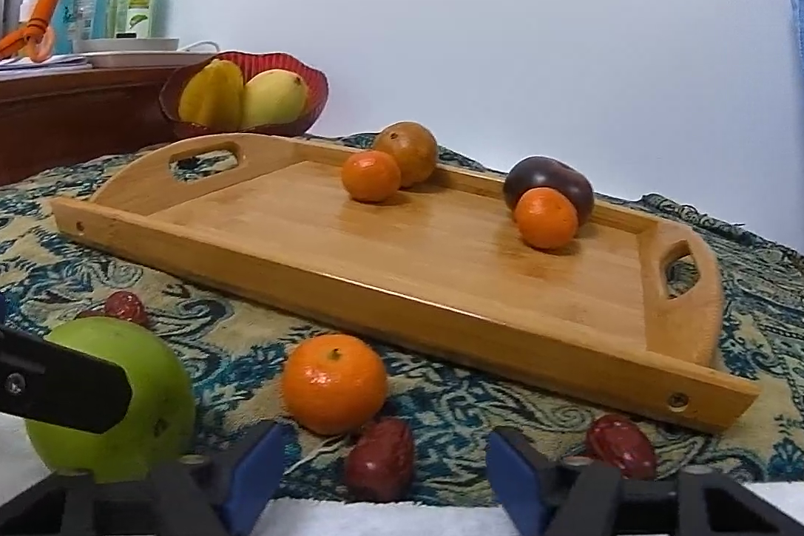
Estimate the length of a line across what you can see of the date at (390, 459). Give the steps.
Real size ≈ 2.1 cm
Opposite edges: (348, 456), (414, 462)
Size in the image = √((414 − 348)² + (462 − 456)²) = 66 px
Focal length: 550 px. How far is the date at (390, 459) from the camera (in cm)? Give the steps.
Depth = focal length × real size / size in the image = 550 × 2.1 / 66 = 17.5 cm
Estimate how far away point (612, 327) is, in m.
0.254
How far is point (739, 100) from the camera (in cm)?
63.3
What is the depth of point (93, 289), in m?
0.256
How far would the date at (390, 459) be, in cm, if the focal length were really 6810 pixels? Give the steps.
Depth = focal length × real size / size in the image = 6810 × 2.1 / 66 = 216.7 cm
